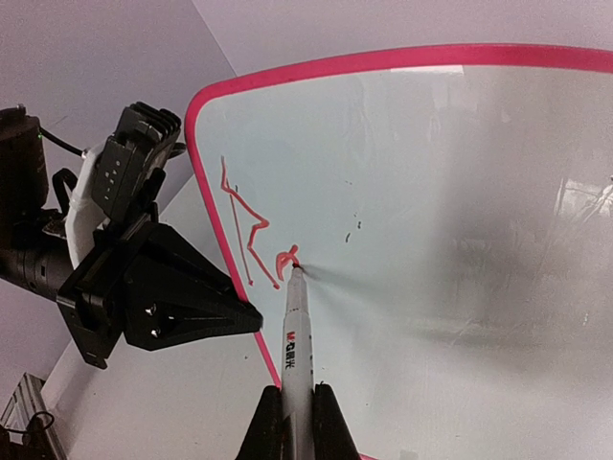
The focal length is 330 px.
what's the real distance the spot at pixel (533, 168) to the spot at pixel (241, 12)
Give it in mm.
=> It comes to 575 millimeters.
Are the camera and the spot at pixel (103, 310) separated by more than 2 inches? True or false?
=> true
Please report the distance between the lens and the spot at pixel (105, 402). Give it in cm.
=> 38.0 centimeters.
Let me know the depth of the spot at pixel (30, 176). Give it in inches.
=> It's about 6.0 inches away.
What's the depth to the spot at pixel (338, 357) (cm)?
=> It's 17.2 centimeters away.
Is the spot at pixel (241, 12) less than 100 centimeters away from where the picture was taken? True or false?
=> true
